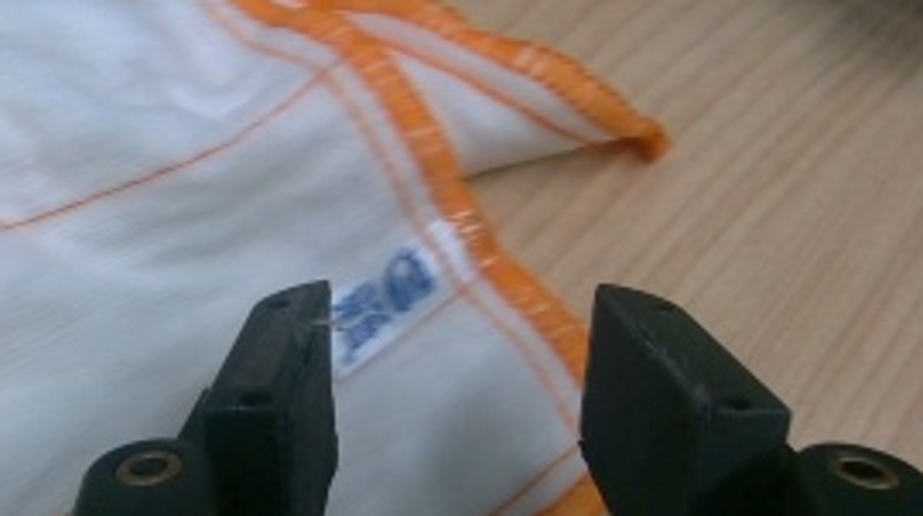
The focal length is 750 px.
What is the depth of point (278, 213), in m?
0.130
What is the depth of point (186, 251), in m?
0.123
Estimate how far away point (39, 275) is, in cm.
11.1
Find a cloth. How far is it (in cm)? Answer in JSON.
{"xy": [49, 128], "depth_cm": 11.8}
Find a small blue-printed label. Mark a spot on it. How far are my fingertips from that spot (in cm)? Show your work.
Where the fingertips would meet: at (456, 371), depth ≈ 11.4 cm
Small blue-printed label: at (381, 302), depth ≈ 12.7 cm
Forward = object depth - fingertip depth = 12.7 - 11.4 = 1.3 cm
Right of the fingertips ≈ -1.2 cm
Down from the fingertips ≈ -1.1 cm
Total distance = sqrt(forward^2 + right^2 + down^2) = sqrt(1.3^2 + (-1.2)^2 + (-1.1)^2) = 2.1 cm
